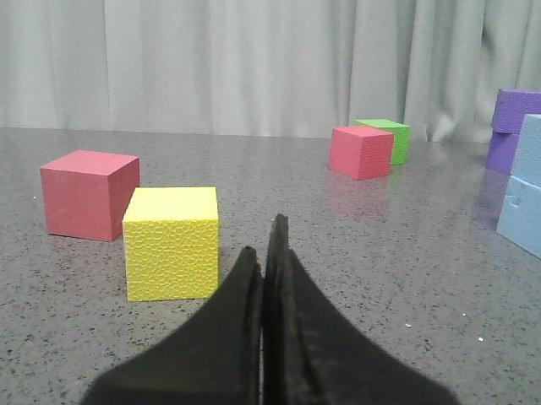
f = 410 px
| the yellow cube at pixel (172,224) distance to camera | 0.265 metres |
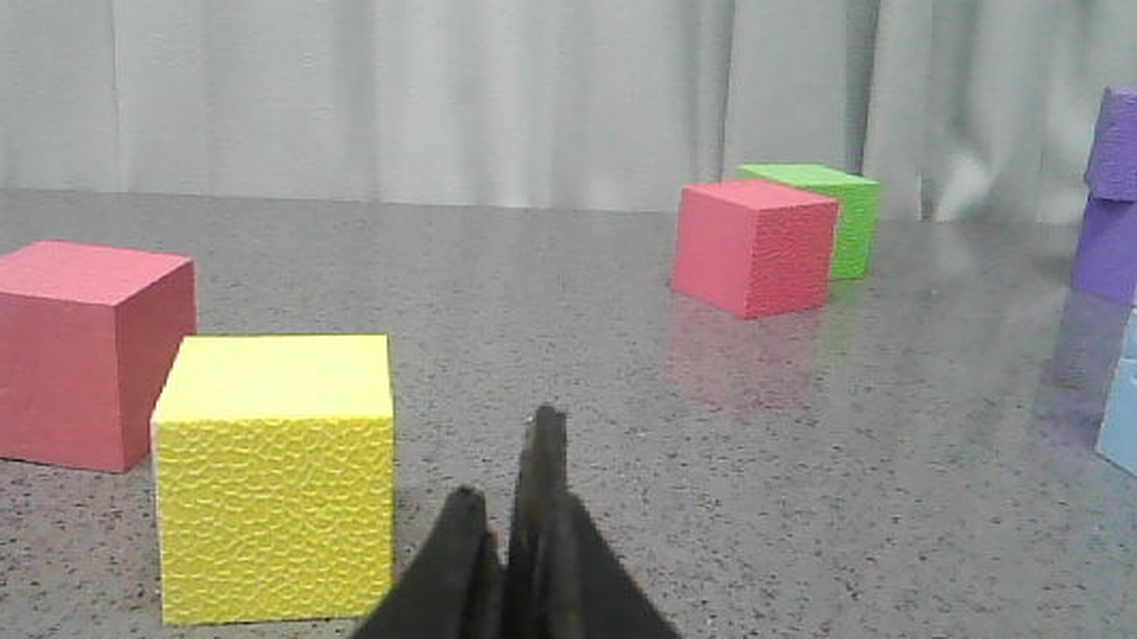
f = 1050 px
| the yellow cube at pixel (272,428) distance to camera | 0.265 metres |
